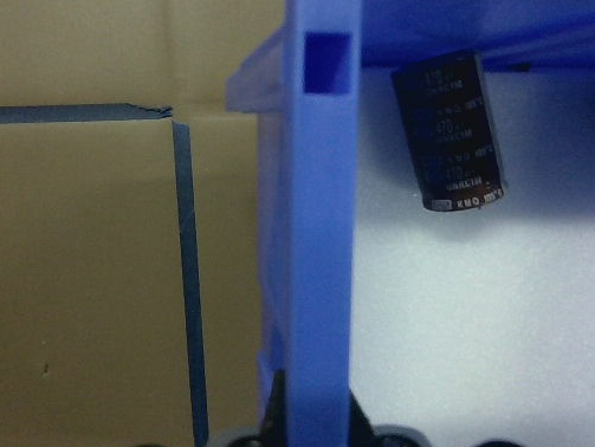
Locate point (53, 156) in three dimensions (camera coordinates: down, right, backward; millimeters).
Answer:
(-40, -147, -322)

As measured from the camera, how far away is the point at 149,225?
1.088 feet

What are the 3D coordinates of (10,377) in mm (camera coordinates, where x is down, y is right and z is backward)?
(99, -184, -345)

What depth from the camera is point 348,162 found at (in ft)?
0.345

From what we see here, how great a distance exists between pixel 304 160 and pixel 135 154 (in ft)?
0.798

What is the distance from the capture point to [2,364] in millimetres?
343

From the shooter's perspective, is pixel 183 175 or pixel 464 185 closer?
pixel 464 185

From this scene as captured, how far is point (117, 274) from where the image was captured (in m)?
0.336

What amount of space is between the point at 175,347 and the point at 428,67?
0.229m

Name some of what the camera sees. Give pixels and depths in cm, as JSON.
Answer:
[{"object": "dark cylinder", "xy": [450, 131], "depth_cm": 22.3}]

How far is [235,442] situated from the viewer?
113mm

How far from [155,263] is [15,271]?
0.286 ft

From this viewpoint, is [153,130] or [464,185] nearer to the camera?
[464,185]

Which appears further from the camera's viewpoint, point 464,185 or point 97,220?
point 97,220

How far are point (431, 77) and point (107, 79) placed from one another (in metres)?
0.194

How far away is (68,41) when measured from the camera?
12.26 inches

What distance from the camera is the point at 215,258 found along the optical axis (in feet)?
1.106

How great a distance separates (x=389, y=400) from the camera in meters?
0.264
